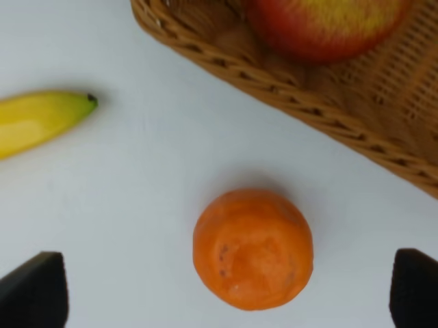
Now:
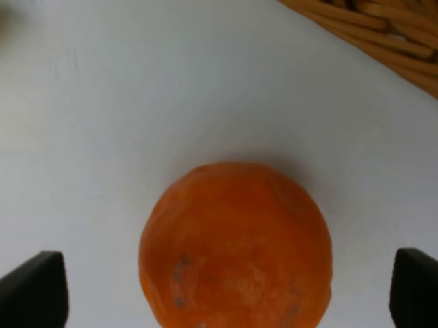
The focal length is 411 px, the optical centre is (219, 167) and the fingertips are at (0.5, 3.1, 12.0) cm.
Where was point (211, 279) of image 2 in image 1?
[241, 259]
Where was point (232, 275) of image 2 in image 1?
[254, 256]
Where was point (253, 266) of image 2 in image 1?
[266, 251]
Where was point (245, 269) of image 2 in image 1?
[261, 252]
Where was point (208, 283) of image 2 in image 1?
[239, 261]
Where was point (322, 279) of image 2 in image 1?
[307, 257]
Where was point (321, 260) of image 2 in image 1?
[306, 245]
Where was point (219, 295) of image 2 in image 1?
[246, 268]
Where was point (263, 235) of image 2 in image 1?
[272, 232]
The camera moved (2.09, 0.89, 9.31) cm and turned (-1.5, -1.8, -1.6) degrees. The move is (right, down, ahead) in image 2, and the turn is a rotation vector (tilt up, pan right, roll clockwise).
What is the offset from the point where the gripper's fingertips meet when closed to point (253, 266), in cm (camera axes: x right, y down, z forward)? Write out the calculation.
Same point in image 1: (266, 251)
Lens distortion: small
With the camera's turn undone = (266, 251) rotated by (1.5, 1.8, 1.6) degrees = (277, 242)
Shift in x = 277 - 253 = 24 px
Pixels from centre = 277 - 219 = 58 px
Depth = (focal length * move right - pixels from centre * move ahead) / shift = (411 * 2.09 - 58 * 9.31) / 24 = (858.99 - 539.98) / 24 = 319.01 / 24 = 13.3 cm
Right of the camera = (x - centre x) * depth / focal length = (253 - 219) * 13.3 / 411 = 1.1 cm
Down from the camera = (y - centre y) * depth / focal length = (266 - 167) * 13.3 / 411 = 3.2 cm
From the fingertips = (right, down, depth) - fingertips = (1.1, 3.2, 13.3) - (0.5, 3.1, 12.0) = (0.6, 0.1, 1.3) cm
Between the fingers? maybe
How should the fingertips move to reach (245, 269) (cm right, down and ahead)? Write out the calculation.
Same point in image 1: (261, 252)
Lens distortion: small
With the camera's turn undone = (261, 252) rotated by (1.5, 1.8, 1.6) degrees = (272, 242)
Shift in x = 272 - 245 = 27 px
Pixels from centre = 272 - 219 = 53 px
Depth = (focal length * move right - pixels from centre * move ahead) / shift = (411 * 2.09 - 53 * 9.31) / 27 = (858.99 - 493.43) / 27 = 365.56 / 27 = 13.5 cm
Right of the camera = (x - centre x) * depth / focal length = (245 - 219) * 13.5 / 411 = 0.9 cm
Down from the camera = (y - centre y) * depth / focal length = (269 - 167) * 13.5 / 411 = 3.4 cm
From the fingertips = (right, down, depth) - fingertips = (0.9, 3.4, 13.5) - (0.5, 3.1, 12.0) = (0.4, 0.3, 1.5) cm
Between the fingers? maybe
